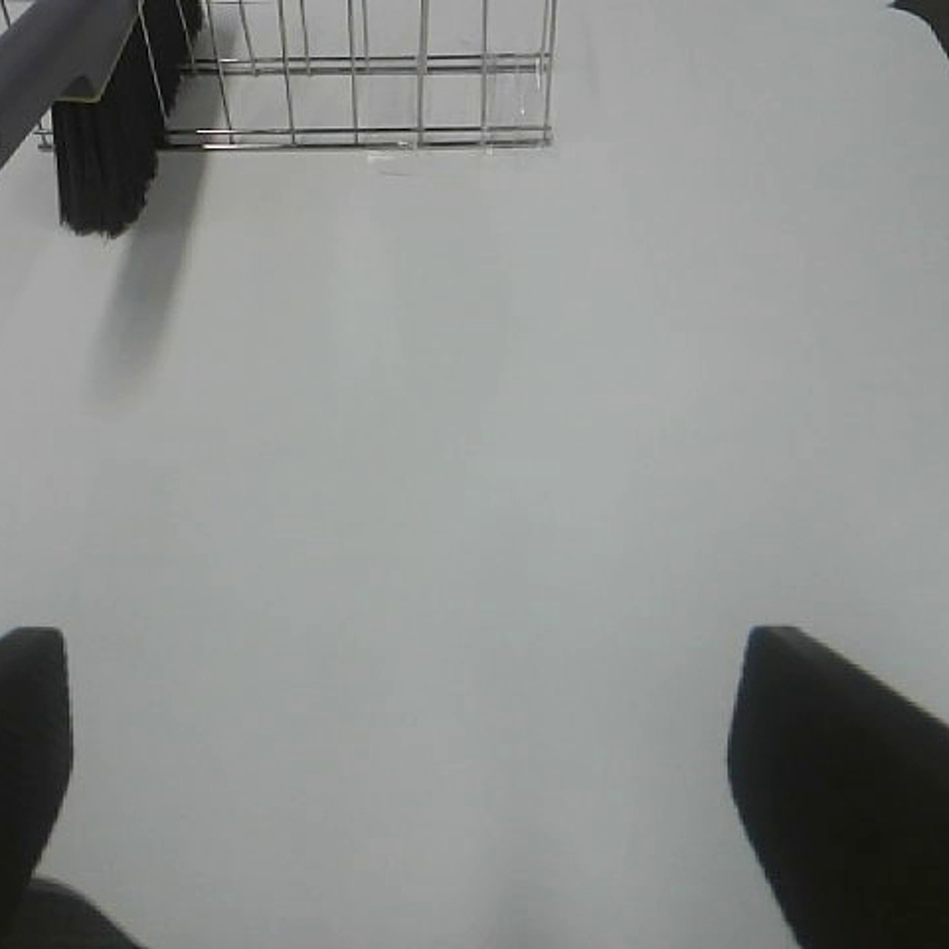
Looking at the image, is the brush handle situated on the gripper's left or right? left
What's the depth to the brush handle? about 43.5 centimeters
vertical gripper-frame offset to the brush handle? 7.5 centimeters up
